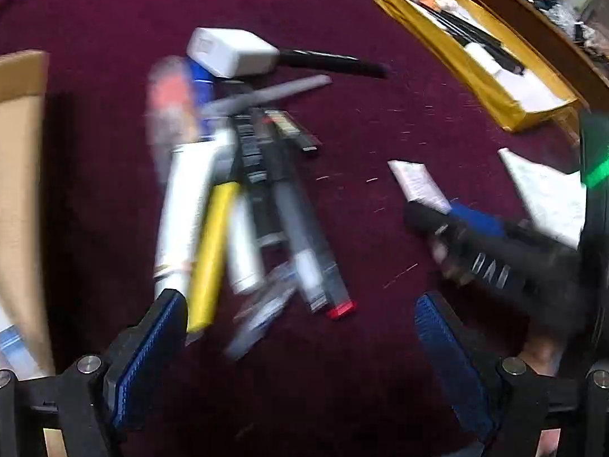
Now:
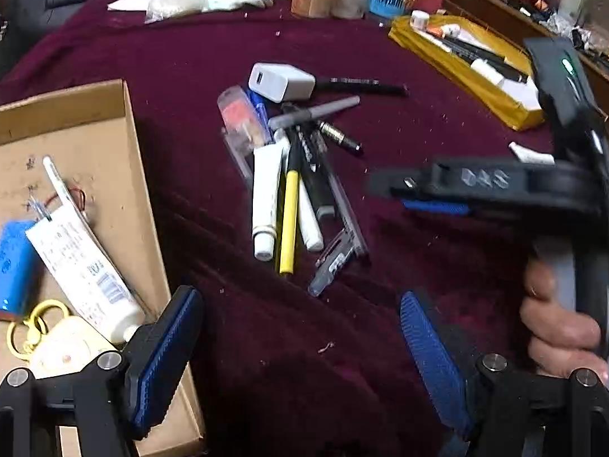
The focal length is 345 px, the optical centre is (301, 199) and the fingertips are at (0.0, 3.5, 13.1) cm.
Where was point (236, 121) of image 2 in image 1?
[166, 104]
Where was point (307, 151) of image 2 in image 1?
[250, 152]
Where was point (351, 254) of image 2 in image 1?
[289, 300]
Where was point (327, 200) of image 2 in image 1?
[269, 224]
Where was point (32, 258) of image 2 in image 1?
out of view
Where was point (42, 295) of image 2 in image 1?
out of view
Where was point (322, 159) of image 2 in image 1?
[271, 162]
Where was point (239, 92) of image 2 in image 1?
[179, 64]
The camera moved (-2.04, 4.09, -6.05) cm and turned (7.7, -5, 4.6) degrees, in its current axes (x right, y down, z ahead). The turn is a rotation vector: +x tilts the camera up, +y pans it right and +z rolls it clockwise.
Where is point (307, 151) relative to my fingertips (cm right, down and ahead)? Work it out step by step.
In image 1: (250, 152)
Lens distortion: small
Without the rotation = (250, 152) rotated by (-7.7, 5, -4.6) degrees = (279, 202)
Shift in y = 202 - 151 = 51 px
Pixels from centre = 202 - 199 = 3 px
Depth = (focal length * move down - pixels from centre * move ahead) / shift = (345 * 4.09 - 3 * (-6.05)) / 51 = (1411.05 - (-18.15)) / 51 = 1429.2 / 51 = 28.0 cm
Right of the camera = (x - centre x) * depth / focal length = (307 - 301) * 28.0 / 345 = 0.5 cm
Down from the camera = (y - centre y) * depth / focal length = (151 - 199) * 28.0 / 345 = -3.9 cm
From the fingertips = (right, down, depth) - fingertips = (0.5, -3.9, 28.0) - (0.0, 3.5, 13.1) = (0.5, -7.4, 14.9) cm
Between the fingers? no
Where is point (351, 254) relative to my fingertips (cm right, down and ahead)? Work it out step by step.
In image 1: (289, 300)
Lens distortion: small
Without the rotation = (289, 300) rotated by (-7.7, 5, -4.6) degrees = (330, 352)
Shift in y = 352 - 254 = 98 px
Pixels from centre = 352 - 199 = 153 px
Depth = (focal length * move down - pixels from centre * move ahead) / shift = (345 * 4.09 - 153 * (-6.05)) / 98 = (1411.05 - (-925.65)) / 98 = 2336.7 / 98 = 23.8 cm
Right of the camera = (x - centre x) * depth / focal length = (351 - 301) * 23.8 / 345 = 3.4 cm
Down from the camera = (y - centre y) * depth / focal length = (254 - 199) * 23.8 / 345 = 3.8 cm
From the fingertips = (right, down, depth) - fingertips = (3.4, 3.8, 23.8) - (0.0, 3.5, 13.1) = (3.4, 0.3, 10.7) cm
Between the fingers? no
